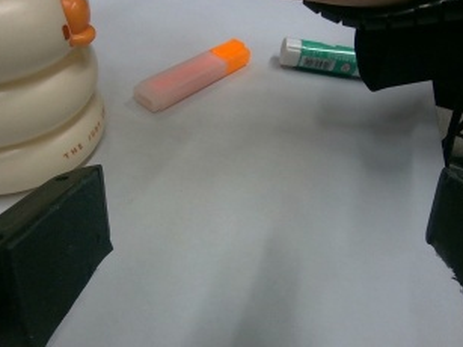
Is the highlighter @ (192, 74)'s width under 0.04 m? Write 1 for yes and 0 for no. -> 1
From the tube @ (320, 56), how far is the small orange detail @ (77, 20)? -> 0.224 m
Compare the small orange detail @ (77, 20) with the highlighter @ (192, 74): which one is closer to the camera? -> The small orange detail
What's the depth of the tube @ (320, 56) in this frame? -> 0.304 m
